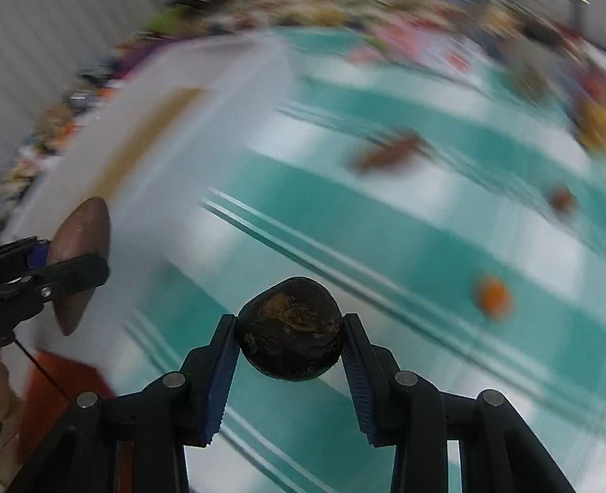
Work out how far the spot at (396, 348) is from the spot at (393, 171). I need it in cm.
18.6 centimetres.
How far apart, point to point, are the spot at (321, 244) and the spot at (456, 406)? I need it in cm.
23.1 centimetres.
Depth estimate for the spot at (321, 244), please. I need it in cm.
29.4 centimetres.
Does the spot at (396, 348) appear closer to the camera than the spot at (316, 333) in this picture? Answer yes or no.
No.
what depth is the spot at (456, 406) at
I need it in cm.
7.0 centimetres.
